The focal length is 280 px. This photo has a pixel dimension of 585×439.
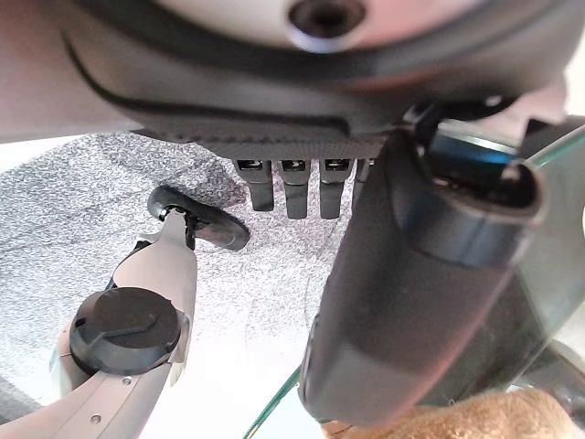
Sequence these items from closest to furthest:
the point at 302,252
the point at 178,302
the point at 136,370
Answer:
the point at 136,370, the point at 178,302, the point at 302,252

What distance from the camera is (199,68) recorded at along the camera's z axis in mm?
47

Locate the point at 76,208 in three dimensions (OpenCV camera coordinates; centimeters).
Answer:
(-46.2, -4.2, 55.4)

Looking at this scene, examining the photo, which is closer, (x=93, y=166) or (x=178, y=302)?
(x=178, y=302)

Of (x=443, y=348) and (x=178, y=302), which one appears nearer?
(x=443, y=348)

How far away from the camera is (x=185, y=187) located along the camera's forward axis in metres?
0.550

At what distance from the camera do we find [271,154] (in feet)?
0.277

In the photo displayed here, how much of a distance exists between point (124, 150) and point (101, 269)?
0.283 meters

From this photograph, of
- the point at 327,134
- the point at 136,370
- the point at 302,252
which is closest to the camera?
the point at 327,134

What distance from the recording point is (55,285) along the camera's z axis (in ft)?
2.064

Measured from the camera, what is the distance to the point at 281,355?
2.512 ft

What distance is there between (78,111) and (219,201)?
53.1 centimetres

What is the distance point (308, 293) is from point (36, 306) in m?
0.648

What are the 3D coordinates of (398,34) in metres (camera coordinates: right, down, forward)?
(0.013, -0.029, 0.041)

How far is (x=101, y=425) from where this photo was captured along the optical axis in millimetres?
187

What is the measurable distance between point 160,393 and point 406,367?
0.259 m

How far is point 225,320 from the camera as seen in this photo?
705 mm

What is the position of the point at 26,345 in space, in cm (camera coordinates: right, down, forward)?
(-72.2, 29.5, 70.0)

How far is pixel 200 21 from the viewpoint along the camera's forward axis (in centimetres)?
4.1

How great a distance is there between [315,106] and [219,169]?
52.6 cm

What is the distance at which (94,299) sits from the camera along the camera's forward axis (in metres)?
0.247

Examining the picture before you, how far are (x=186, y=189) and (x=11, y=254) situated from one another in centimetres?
42.0

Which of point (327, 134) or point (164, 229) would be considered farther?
point (164, 229)
